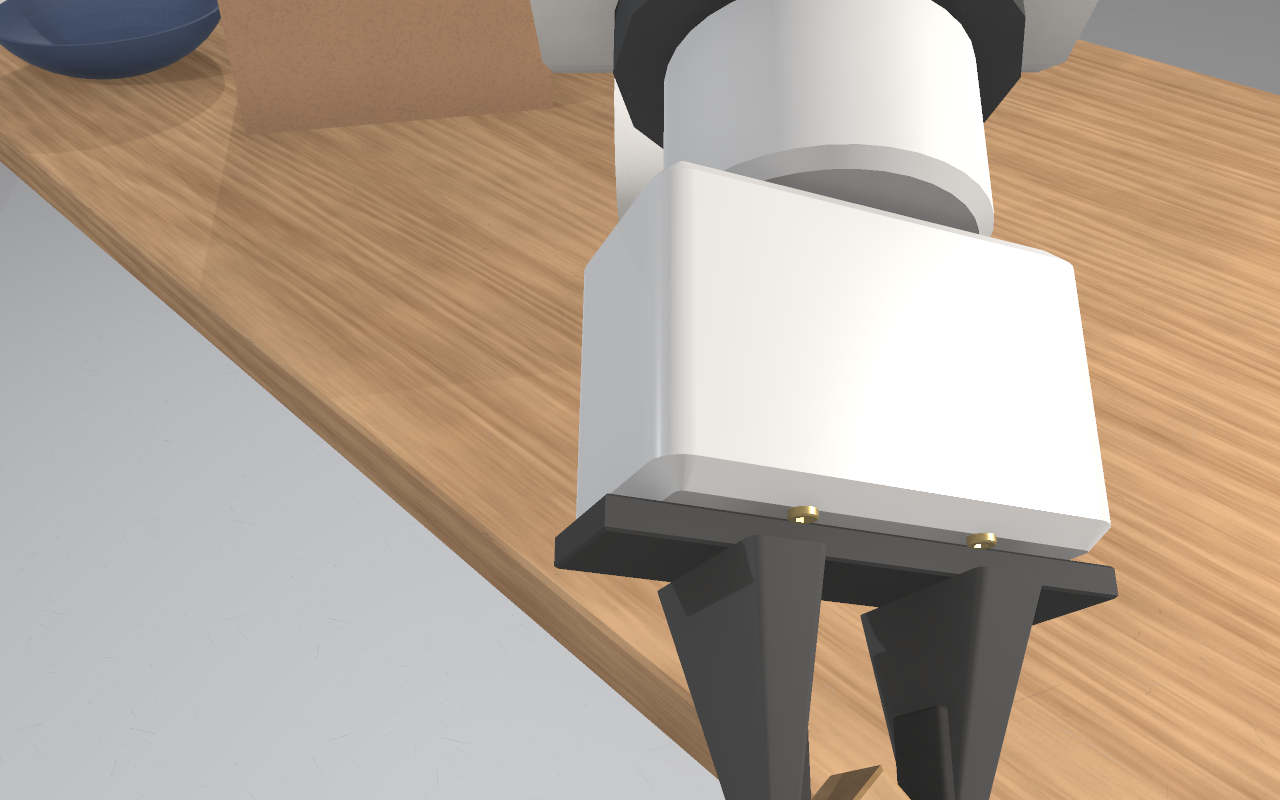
nearer the camera, the surface at (x=385, y=22) or the bowl @ (x=105, y=27) = surface at (x=385, y=22)
range to the surface at (x=661, y=453) (m) = 0.188
the surface at (x=941, y=320) z distance from camera (m) = 0.216
depth at the surface at (x=243, y=6) (m) = 0.758
the surface at (x=812, y=251) camera distance (m) = 0.211
the surface at (x=700, y=169) depth value (m) = 0.209
the surface at (x=655, y=550) depth (m) = 0.198
distance the bowl @ (x=105, y=27) to the surface at (x=941, y=320) (m) = 0.908
